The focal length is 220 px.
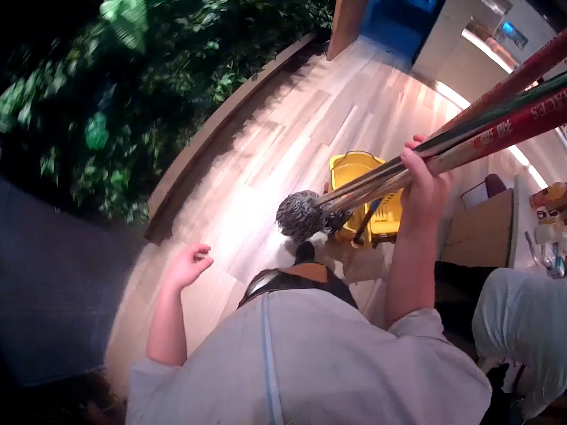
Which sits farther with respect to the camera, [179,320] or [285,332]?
[179,320]

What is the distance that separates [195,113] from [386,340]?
129.1 cm

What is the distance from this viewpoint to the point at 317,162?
5.489 ft

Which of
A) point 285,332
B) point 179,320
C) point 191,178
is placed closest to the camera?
point 285,332

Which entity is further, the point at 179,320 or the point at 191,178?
the point at 191,178

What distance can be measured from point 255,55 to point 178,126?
718mm

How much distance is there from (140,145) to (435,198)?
43.56 inches

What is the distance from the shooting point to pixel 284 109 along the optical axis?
1.88 meters

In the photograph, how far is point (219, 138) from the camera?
5.434 feet

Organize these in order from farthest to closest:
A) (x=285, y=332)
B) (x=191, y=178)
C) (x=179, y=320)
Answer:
(x=191, y=178) > (x=179, y=320) > (x=285, y=332)

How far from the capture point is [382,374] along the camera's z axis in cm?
15.2

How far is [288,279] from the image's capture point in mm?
548

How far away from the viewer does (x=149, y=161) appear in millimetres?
951

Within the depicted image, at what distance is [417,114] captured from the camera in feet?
5.75

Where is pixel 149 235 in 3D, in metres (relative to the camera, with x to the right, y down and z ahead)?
(-1.013, 0.168, 1.416)

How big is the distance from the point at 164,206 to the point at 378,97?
224.9cm

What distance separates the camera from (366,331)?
22.6cm

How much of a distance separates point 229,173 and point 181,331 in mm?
1398

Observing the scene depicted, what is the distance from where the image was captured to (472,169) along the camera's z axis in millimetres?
1595

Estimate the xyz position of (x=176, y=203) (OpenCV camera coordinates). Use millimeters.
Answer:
(-813, -68, 1508)

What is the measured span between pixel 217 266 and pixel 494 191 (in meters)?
2.20

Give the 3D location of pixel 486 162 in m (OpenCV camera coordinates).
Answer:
(2.376, -0.611, 1.690)
